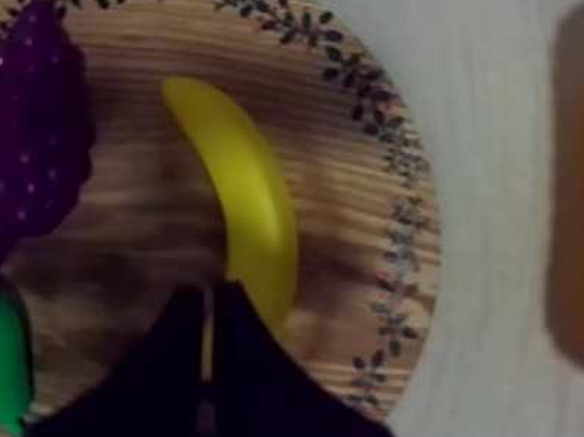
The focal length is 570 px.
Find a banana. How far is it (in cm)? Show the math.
Position in the image: (217, 126)
Edge pixels: (204, 82), (285, 315)
Size in pixels = √((285 - 204)² + (315 - 82)²) = 247 px
True size ≈ 10.9 cm
Distance = focal length · true size / size in pixels = 570 · 10.9 / 247 = 25.2 cm
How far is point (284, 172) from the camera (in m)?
0.27
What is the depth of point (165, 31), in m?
0.27
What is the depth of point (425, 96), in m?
0.27
